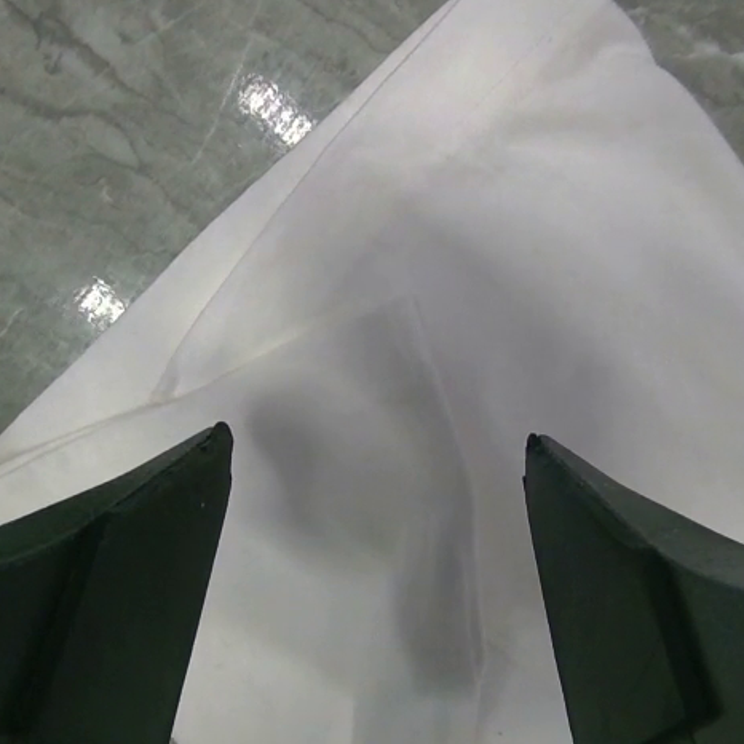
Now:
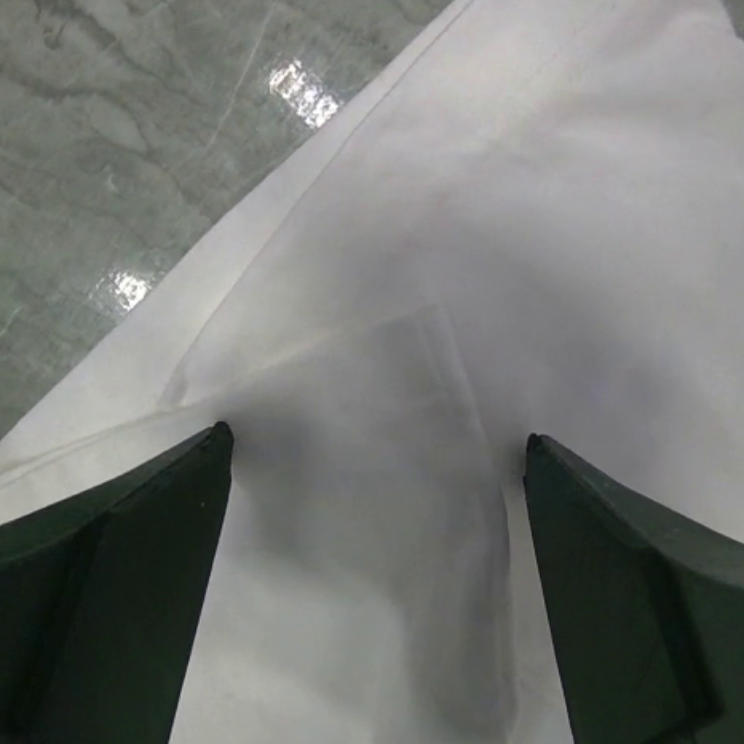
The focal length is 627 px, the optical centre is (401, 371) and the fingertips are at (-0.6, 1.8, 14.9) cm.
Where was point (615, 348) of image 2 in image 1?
[563, 338]
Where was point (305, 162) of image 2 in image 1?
[285, 172]
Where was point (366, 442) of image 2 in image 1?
[344, 425]
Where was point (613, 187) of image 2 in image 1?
[556, 195]
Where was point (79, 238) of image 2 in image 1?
[76, 245]
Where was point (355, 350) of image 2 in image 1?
[333, 341]
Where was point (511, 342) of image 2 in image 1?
[472, 332]
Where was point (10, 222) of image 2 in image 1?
[11, 231]
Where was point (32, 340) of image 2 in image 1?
[32, 340]
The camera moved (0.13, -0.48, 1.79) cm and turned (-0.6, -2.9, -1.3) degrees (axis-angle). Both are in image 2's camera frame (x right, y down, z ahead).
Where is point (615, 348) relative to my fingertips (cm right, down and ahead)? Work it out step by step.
Match in image 1: (563, 338)
Lens distortion: small
With the camera's turn undone = (563, 338) rotated by (0.6, 2.9, 1.3) degrees = (598, 335)
Parallax in x = 598 − 615 = -17 px
Pixels from centre = 598 − 401 = 197 px
Depth = (focal length × move right − pixels from centre × move ahead) ÷ parallax = (627 × 0.13 − 197 × 1.79) ÷ (-17) = (81.51 − 352.63) ÷ (-17) = -271.12 ÷ (-17) = 15.9 cm
Right of the camera = (x − centre x) × depth ÷ focal length = (615 − 401) × 15.9 ÷ 627 = 5.4 cm
Down from the camera = (y − centre y) × depth ÷ focal length = (348 − 371) × 15.9 ÷ 627 = -0.6 cm
Offset = (right, down, depth) − fingertips = (5.4, -0.6, 15.9) − (-0.6, 1.8, 14.9) = (6.0, -2.4, 1.0) cm
Is that point where the fingertips would close? no
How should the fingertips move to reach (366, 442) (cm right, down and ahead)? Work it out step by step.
Match in image 1: (344, 425)
Lens distortion: small
With the camera's turn undone = (344, 425) rotated by (0.6, 2.9, 1.3) degrees = (375, 417)
Parallax in y = 417 − 442 = -25 px
Pixels from centre = 417 − 371 = 46 px
Depth = (focal length × move down − pixels from centre × move ahead) ÷ parallax = (627 × (-0.48) − 46 × 1.79) ÷ (-25) = (-300.96 − 82.34) ÷ (-25) = -383.3 ÷ (-25) = 15.3 cm
Right of the camera = (x − centre x) × depth ÷ focal length = (366 − 401) × 15.3 ÷ 627 = -0.9 cm
Down from the camera = (y − centre y) × depth ÷ focal length = (442 − 371) × 15.3 ÷ 627 = 1.7 cm
Offset = (right, down, depth) − fingertips = (-0.9, 1.7, 15.3) − (-0.6, 1.8, 14.9) = (-0.3, -0.1, 0.4) cm
Is that point where the fingertips would close? yes
